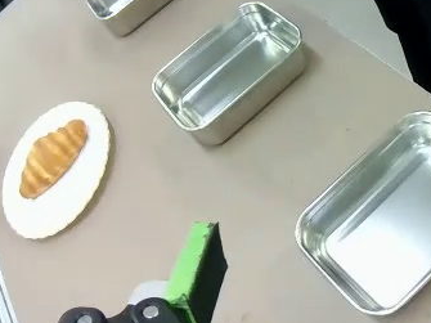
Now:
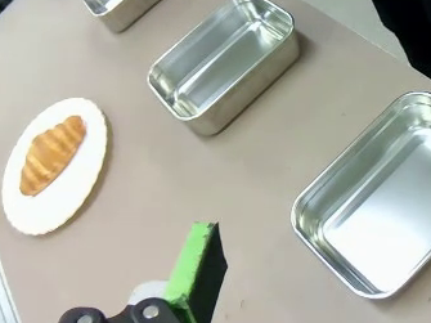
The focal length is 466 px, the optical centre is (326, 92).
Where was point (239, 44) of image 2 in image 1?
[245, 54]
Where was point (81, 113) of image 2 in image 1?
[83, 118]
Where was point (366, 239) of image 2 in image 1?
[369, 254]
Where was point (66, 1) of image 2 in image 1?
[69, 2]
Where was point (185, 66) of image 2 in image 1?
[190, 74]
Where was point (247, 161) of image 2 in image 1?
[251, 173]
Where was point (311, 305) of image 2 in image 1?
[313, 318]
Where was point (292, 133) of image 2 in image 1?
[297, 146]
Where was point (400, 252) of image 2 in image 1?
[402, 269]
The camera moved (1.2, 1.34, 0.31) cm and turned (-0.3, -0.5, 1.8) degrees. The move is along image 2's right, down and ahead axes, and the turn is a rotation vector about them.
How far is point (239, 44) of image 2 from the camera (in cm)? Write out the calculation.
Match in image 1: (245, 54)
Lens distortion: small
Corrected for the turn = (245, 54) rotated by (0.3, 0.5, -1.8) degrees = (248, 54)
Disparity in y = 54 - 44 = 10 px
Pixels from centre = 54 - 92 = -38 px
Depth = (focal length * move down - pixels from centre * move ahead) / disparity = (466 * 1.34 - (-38) * 0.31) / 10 = (624.44 - (-11.78)) / 10 = 636.22 / 10 = 63.6 cm
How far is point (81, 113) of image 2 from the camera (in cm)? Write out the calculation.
Match in image 1: (83, 118)
Lens distortion: too large to triangulate
Depth ≈ 63.4 cm
